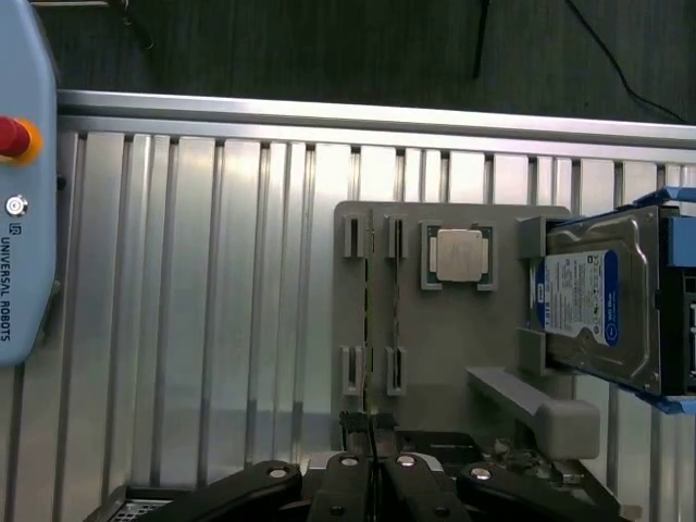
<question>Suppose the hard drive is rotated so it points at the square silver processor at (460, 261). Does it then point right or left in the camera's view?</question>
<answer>Left</answer>
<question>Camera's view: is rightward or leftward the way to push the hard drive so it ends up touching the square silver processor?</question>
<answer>Leftward</answer>
